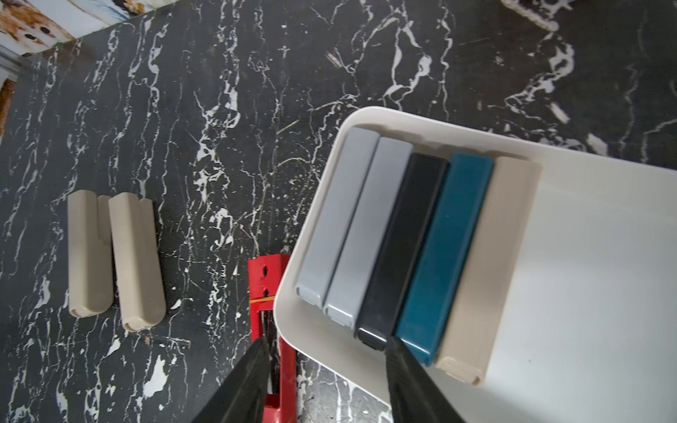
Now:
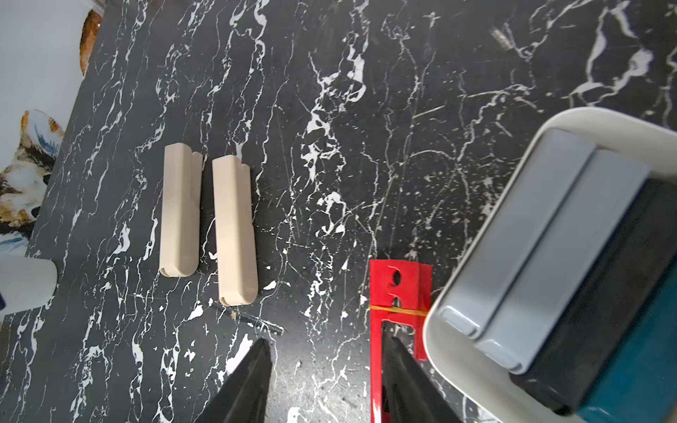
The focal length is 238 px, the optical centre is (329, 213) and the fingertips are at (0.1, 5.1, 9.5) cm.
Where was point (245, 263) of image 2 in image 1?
[145, 288]
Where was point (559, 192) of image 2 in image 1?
[359, 175]
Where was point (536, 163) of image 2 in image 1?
[342, 155]
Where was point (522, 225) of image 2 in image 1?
[340, 205]
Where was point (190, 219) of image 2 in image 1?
[100, 258]
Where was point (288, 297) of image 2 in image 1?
[192, 311]
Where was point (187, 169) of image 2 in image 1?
[92, 213]
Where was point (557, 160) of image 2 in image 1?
[355, 150]
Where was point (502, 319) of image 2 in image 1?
[335, 285]
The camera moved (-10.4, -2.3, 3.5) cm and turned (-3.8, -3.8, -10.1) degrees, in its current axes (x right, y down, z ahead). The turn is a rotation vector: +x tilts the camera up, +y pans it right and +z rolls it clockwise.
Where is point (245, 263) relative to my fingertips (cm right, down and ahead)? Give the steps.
Match in image 1: (145, 288)
Lens distortion: small
With the camera's turn undone = (145, 288) rotated by (3.8, 3.8, 10.1) degrees = (163, 238)
Parallax in x = 163 - 245 = -82 px
Pixels from centre = 163 - 329 = -166 px
Depth = (focal length * move right - pixels from centre * move ahead) / parallax = (238 * (-10.4) - (-166) * 3.5) / (-82) = (-2475.2 - (-581)) / (-82) = -1894.2 / (-82) = 23.1 cm
Right of the camera ≈ -8.3 cm
Down from the camera ≈ 4.6 cm
From the fingertips = (right, down, depth) - fingertips = (-8.3, 4.6, 23.1) - (0.1, 5.1, 9.5) = (-8.4, -0.5, 13.6) cm
Would closing now pinch that exact spot? no
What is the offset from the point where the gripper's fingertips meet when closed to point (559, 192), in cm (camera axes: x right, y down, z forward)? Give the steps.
Match in image 1: (359, 175)
Lens distortion: small
With the camera's turn undone = (359, 175) rotated by (3.8, 3.8, 10.1) degrees = (383, 166)
Parallax in x = 383 - 559 = -176 px
Pixels from centre = 383 - 329 = 54 px
Depth = (focal length * move right - pixels from centre * move ahead) / parallax = (238 * (-10.4) - 54 * 3.5) / (-176) = (-2475.2 - 189) / (-176) = -2664.2 / (-176) = 15.1 cm
Right of the camera = (x - centre x) * depth / focal length = (559 - 329) * 15.1 / 238 = 14.6 cm
Down from the camera = (y - centre y) * depth / focal length = (192 - 213) * 15.1 / 238 = -1.3 cm
From the fingertips = (right, down, depth) - fingertips = (14.6, -1.3, 15.1) - (0.1, 5.1, 9.5) = (14.5, -6.4, 5.6) cm
Would closing now pinch that exact spot? no
